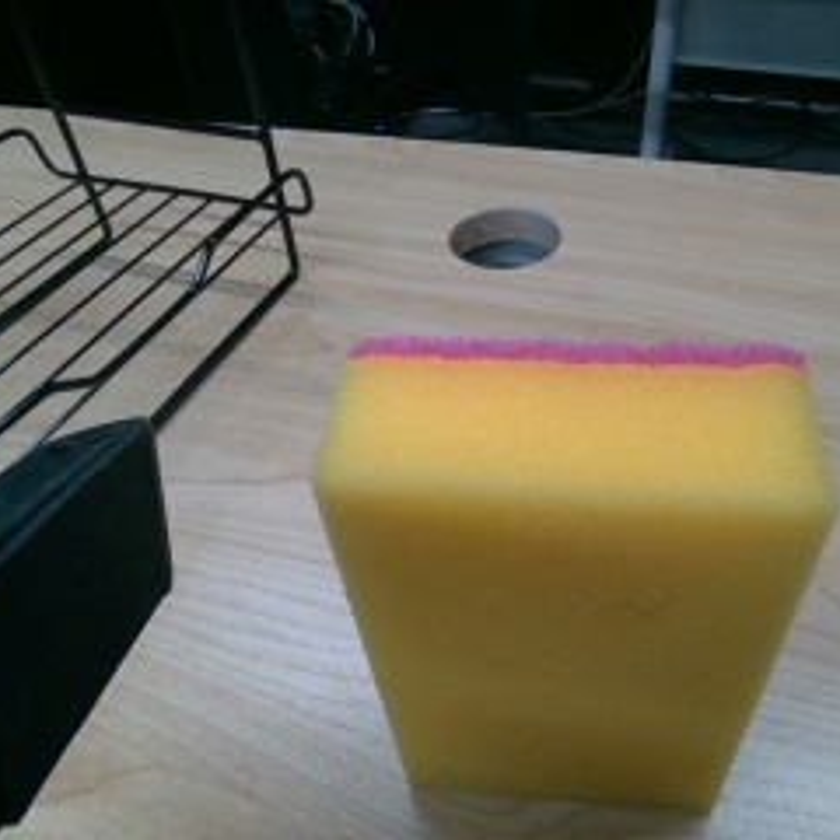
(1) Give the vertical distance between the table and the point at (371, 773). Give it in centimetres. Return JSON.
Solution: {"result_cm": 0.0}
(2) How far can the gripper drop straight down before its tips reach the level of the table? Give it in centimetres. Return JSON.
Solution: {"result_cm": 10.1}
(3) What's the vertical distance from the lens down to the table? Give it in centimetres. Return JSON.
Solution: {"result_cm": 18.6}
